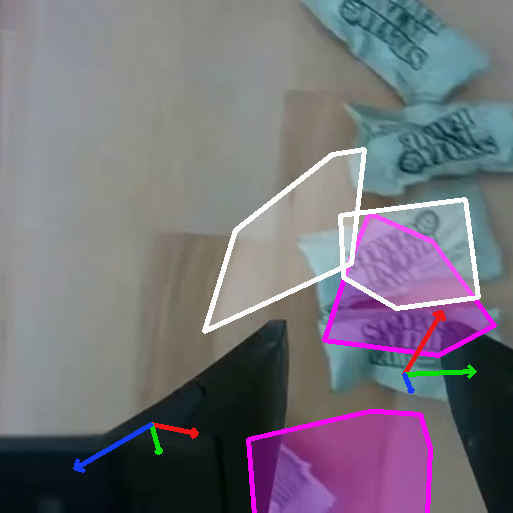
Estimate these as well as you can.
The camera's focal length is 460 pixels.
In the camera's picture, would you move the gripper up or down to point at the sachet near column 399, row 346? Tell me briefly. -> Down from the camera's view.
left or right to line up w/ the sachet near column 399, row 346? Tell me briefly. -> Right!
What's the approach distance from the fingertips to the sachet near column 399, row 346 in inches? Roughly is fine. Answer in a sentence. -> The sachet near column 399, row 346 is 1 in ahead.
